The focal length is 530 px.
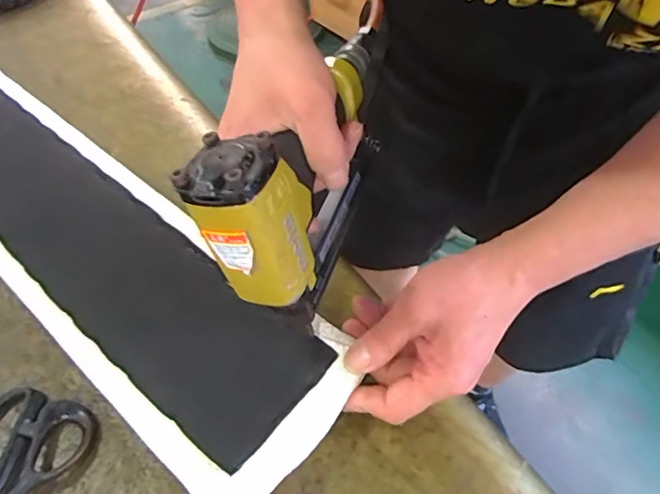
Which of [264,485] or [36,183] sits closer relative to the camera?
[264,485]

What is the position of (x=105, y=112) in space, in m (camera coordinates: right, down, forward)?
(-0.253, -0.154, 0.603)

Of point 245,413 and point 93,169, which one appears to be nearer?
point 245,413

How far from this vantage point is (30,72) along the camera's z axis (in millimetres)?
650

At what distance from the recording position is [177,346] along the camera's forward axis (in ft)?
1.214

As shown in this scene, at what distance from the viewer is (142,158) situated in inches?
21.24

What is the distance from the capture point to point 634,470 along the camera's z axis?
99.0 cm

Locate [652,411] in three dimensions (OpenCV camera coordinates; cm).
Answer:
(63.9, 32.4, 104.0)

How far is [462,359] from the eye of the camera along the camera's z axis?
0.317 meters

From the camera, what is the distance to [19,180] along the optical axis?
0.488 meters

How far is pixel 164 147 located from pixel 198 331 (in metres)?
0.253

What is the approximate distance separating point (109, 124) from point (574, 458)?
0.997 m

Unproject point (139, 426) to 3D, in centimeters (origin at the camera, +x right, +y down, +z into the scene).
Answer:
(-11.8, 11.1, 34.7)

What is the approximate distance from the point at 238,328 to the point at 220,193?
0.147 m

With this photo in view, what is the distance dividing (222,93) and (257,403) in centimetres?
160.3

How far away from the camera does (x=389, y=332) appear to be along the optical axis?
13.10 inches

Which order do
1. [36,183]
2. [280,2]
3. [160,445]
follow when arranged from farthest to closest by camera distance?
[36,183]
[160,445]
[280,2]

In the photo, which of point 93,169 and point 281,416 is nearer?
point 281,416

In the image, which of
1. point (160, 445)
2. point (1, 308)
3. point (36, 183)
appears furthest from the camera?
point (36, 183)

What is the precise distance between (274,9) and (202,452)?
263mm

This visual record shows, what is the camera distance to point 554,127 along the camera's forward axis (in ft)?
1.511

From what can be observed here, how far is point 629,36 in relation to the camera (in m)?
0.278

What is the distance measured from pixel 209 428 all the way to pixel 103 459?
83 millimetres
